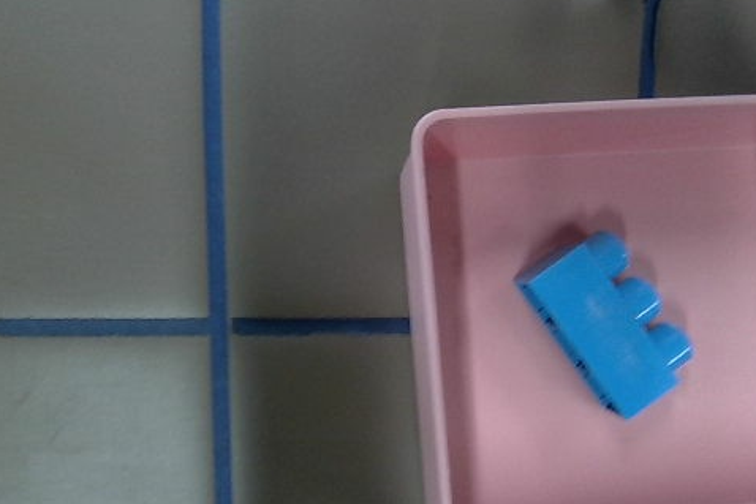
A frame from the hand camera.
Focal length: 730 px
Planning a pinch grasp: is the light-blue block at pixel (598, 316) narrower than the 5 inches finger gap? Return a boolean. Answer: True
Could you tell me how long the light-blue block at pixel (598, 316) is in the real world (inches)? No need to be exact. Don't use digits. Answer: Four inches
